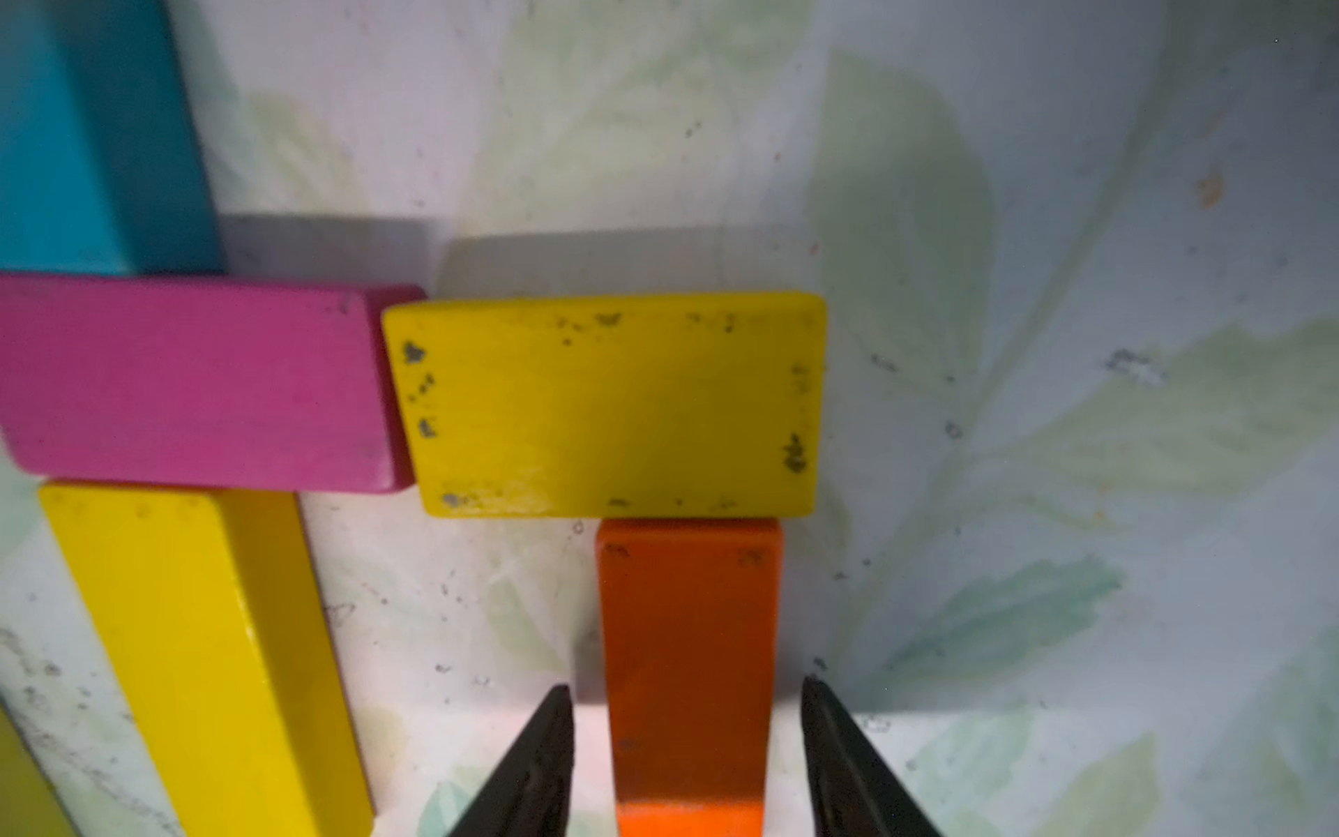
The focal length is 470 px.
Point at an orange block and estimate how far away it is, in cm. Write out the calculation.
Pixel: (688, 639)
Edges: (605, 678), (773, 678)
Size in the image = 773 - 605 = 168 px
Actual size ~ 2.8 cm
Depth = focal length * actual size / size in the image = 470 * 2.8 / 168 = 7.8 cm
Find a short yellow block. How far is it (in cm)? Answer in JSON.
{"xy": [609, 405], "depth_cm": 6.5}
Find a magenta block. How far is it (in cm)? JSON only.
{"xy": [195, 385], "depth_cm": 6.7}
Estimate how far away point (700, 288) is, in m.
0.07
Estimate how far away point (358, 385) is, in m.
0.07
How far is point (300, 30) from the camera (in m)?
0.07
